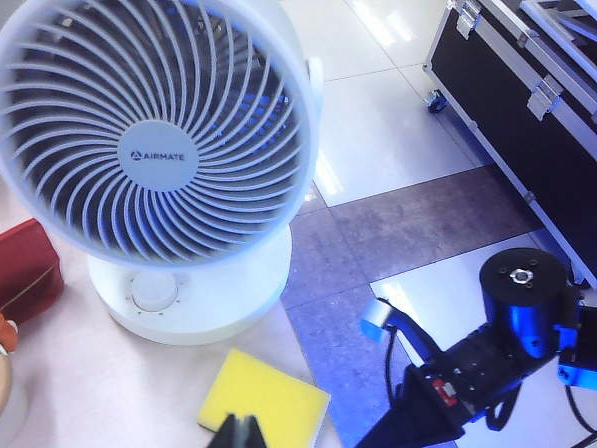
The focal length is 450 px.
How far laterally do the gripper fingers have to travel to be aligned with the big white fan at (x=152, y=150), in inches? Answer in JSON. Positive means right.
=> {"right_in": -2.7}
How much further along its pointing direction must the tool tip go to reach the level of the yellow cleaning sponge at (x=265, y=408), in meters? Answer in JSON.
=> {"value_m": 0.210}
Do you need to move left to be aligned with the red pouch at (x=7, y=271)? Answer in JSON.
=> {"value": true}
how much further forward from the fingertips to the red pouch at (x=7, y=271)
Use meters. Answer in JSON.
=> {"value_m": 0.280}
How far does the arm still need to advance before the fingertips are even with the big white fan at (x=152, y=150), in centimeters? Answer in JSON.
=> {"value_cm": 19.1}
